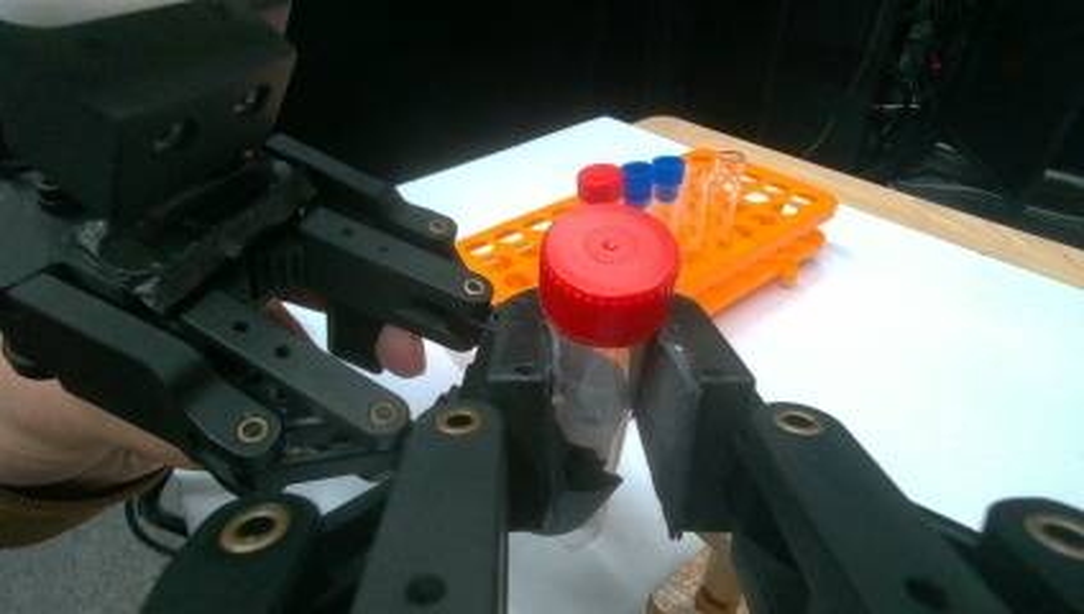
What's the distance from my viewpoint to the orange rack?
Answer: 338mm.
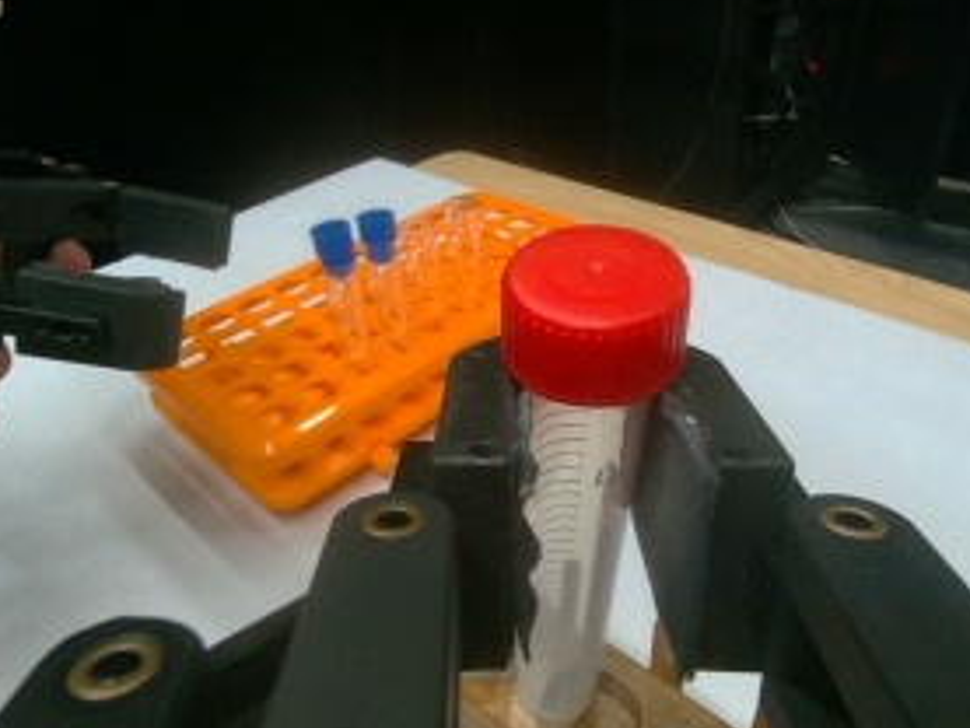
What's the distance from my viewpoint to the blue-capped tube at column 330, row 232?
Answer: 304mm.
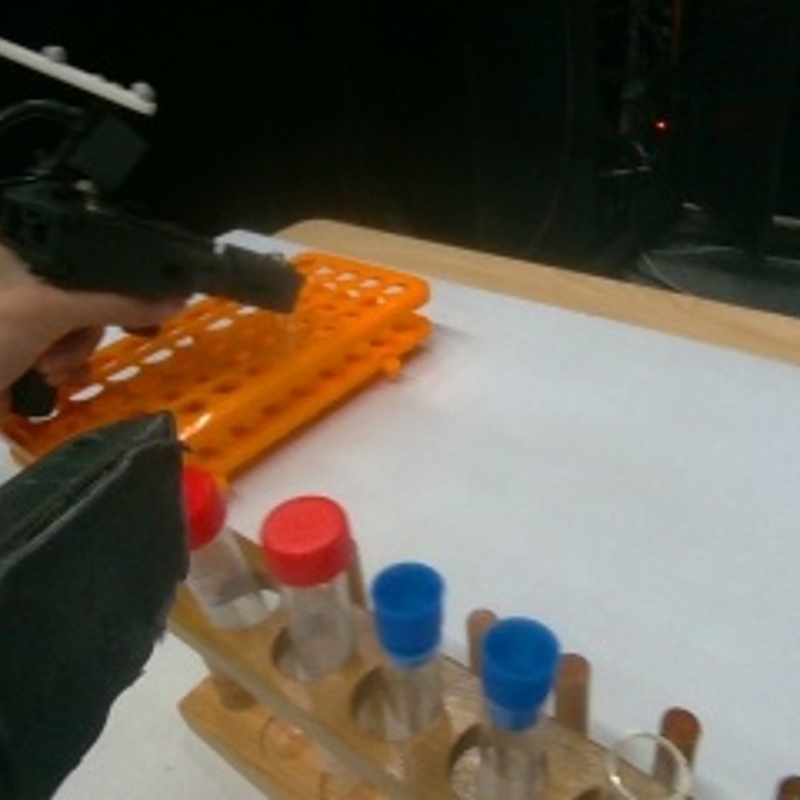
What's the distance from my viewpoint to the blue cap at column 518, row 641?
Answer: 150mm.
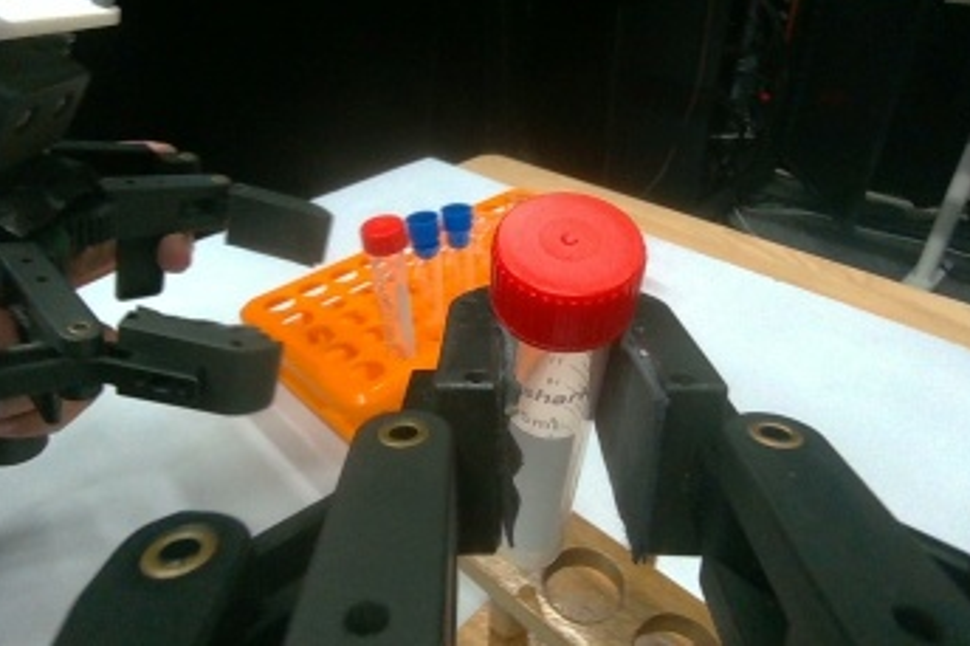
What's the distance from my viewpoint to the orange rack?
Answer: 305mm.
